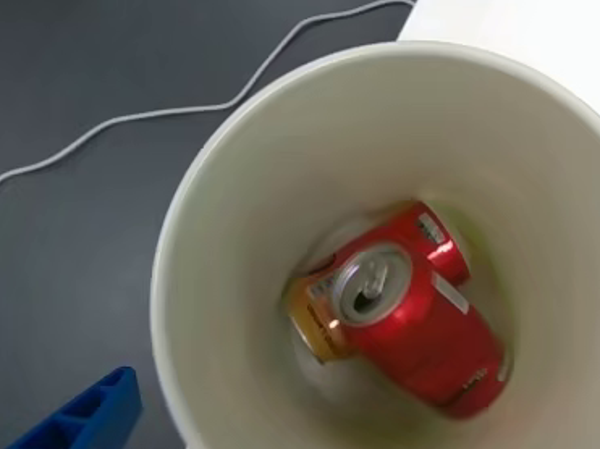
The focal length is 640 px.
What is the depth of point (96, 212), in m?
1.25
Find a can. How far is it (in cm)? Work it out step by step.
Location: (405, 317)
Edges: (382, 369), (458, 292)
Size in the image = sqrt((458 - 382)**2 + (369 - 292)**2) = 108 px
Actual size ~ 6.4 cm
Depth = focal length * actual size / size in the image = 640 * 6.4 / 108 = 37.9 cm
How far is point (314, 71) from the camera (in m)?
0.26
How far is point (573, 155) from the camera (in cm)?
29.2
